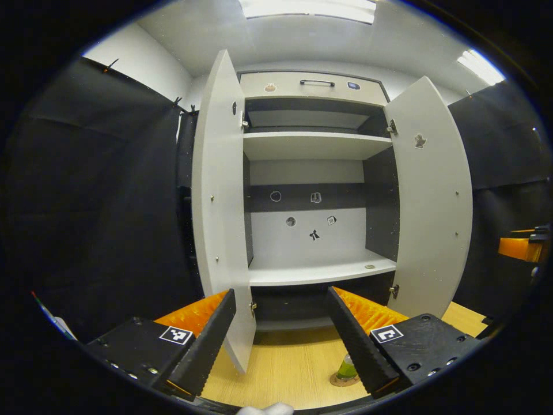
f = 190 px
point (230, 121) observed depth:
32.9cm.
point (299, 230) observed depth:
70.7cm.
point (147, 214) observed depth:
77.3cm.
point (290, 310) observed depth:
54.9cm.
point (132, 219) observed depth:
66.7cm.
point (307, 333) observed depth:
53.2cm.
